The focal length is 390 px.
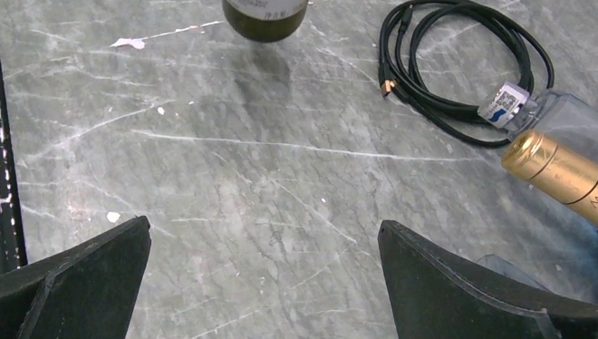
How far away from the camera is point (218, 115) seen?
36.9 cm

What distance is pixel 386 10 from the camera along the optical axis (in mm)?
438

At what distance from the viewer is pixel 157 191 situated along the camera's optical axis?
1.104 feet

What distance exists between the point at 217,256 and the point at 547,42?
42.2 cm

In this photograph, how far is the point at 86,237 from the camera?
316 millimetres

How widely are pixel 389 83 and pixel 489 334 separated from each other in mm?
344

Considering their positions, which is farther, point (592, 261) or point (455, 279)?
point (592, 261)

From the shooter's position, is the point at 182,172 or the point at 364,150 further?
the point at 364,150

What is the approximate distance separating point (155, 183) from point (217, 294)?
11.0 cm

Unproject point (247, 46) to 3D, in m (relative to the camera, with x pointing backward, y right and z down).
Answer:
(-0.400, -0.053, -0.124)

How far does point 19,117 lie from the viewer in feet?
1.129

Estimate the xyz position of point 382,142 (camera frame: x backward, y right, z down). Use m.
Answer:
(-0.381, 0.079, -0.025)

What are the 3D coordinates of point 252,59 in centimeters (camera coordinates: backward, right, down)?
(-39.5, -4.7, -11.0)

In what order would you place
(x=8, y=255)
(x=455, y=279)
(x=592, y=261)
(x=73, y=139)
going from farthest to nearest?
(x=592, y=261) > (x=73, y=139) > (x=8, y=255) > (x=455, y=279)

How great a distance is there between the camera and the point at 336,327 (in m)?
0.318

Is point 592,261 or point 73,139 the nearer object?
point 73,139

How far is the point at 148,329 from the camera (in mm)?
298

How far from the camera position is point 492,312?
0.234ft

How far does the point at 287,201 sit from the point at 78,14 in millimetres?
287

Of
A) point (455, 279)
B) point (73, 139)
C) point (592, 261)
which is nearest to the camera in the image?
point (455, 279)

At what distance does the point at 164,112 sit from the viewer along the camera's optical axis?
0.363 metres

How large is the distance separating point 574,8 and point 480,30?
0.127 metres

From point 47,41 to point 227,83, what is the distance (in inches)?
7.22
